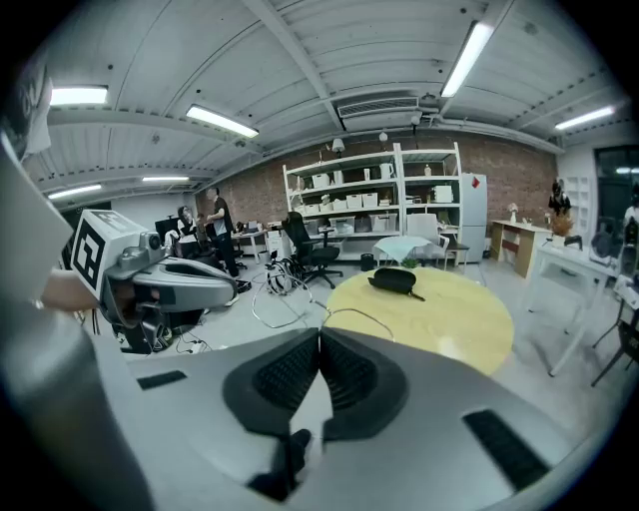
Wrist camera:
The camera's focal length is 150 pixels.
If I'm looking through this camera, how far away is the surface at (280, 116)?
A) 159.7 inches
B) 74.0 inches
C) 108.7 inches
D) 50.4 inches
B) 74.0 inches
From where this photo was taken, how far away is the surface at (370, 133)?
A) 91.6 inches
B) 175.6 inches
A) 91.6 inches
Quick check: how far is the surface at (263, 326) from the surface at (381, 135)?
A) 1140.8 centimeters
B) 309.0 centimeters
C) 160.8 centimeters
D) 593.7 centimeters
B) 309.0 centimeters
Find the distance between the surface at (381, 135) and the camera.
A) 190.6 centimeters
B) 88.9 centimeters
A) 190.6 centimeters
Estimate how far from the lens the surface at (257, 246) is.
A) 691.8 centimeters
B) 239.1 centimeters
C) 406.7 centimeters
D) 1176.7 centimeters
C) 406.7 centimeters
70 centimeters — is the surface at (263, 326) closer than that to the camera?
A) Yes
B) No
B) No
